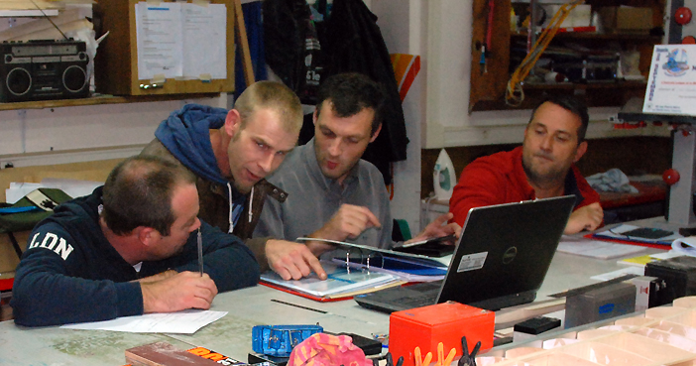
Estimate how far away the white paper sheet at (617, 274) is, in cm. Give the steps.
Edge pixels: (590, 277), (644, 269)
Actual span ≈ 16.6 cm
Span in pixels = sqrt((644 - 590)^2 + (277 - 269)^2) = 55 px
Focal length ≈ 750 px
Distance from the camera = focal length * actual span / span in pixels = 750 * 16.6 / 55 = 226.4 cm
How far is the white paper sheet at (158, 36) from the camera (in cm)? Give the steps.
Edge pixels: (161, 2), (165, 78)
Actual span ≈ 37.0 cm
Span in pixels = sqrt((165 - 161)^2 + (78 - 2)^2) = 76 px
Distance from the camera = focal length * actual span / span in pixels = 750 * 37.0 / 76 = 365.1 cm
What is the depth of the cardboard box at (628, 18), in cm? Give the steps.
Edge pixels: (596, 12), (653, 13)
Actual span ≈ 37.7 cm
Span in pixels = sqrt((653 - 596)^2 + (13 - 12)^2) = 57 px
Distance from the camera = focal length * actual span / span in pixels = 750 * 37.7 / 57 = 496.1 cm
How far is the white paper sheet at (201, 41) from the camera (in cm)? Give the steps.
Edge pixels: (200, 5), (200, 79)
Actual span ≈ 38.0 cm
Span in pixels = 79 - 5 = 74 px
Distance from the camera = focal length * actual span / span in pixels = 750 * 38.0 / 74 = 385.1 cm
